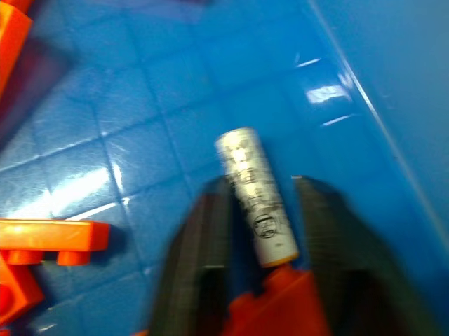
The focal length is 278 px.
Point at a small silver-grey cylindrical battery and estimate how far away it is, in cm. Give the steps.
Pixel: (254, 195)
Edge pixels: (232, 130), (282, 264)
Apparent span = √((282 - 232)² + (264 - 130)²) = 143 px
Physical span ≈ 5.1 cm
Distance from the camera = focal length · physical span / apparent span = 278 · 5.1 / 143 = 9.9 cm
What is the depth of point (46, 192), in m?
0.104
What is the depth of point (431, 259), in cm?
10.1
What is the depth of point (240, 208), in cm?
10.3
